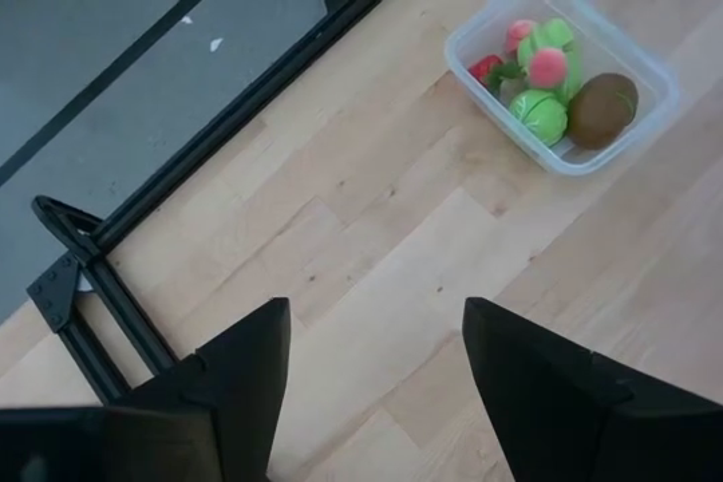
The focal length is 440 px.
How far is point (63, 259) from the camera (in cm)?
43.7
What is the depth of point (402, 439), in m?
0.365
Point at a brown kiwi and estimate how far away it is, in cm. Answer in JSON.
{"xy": [603, 105], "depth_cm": 35.1}
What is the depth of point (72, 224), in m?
0.447
